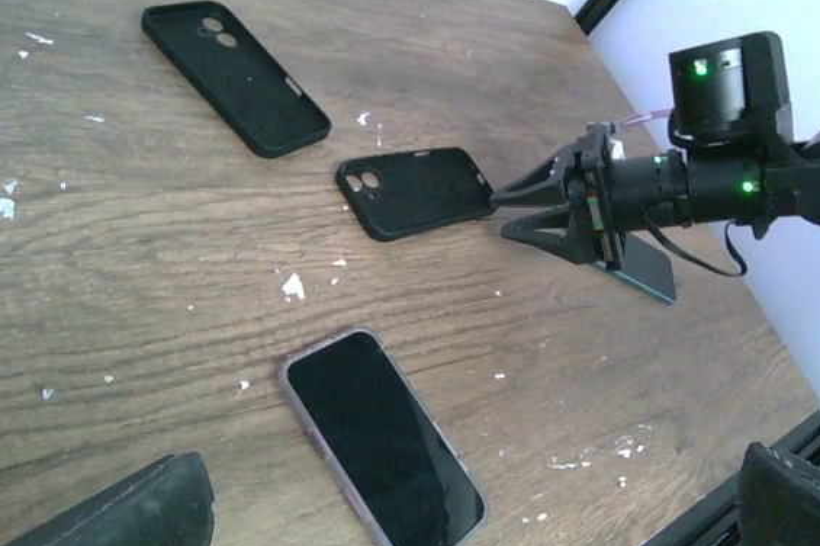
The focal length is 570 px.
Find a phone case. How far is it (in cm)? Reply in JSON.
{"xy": [201, 37], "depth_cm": 44.9}
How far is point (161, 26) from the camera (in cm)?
43.2
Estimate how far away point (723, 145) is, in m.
0.400
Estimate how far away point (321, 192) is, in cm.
43.9
